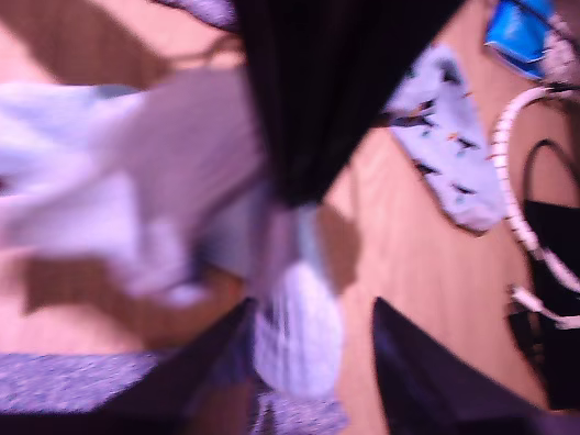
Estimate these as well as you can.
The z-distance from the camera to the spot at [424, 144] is 406 millimeters.
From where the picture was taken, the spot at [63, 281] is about 270 millimeters away.
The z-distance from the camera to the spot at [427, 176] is 400 millimeters.
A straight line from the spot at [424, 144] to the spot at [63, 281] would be 284 millimeters long.
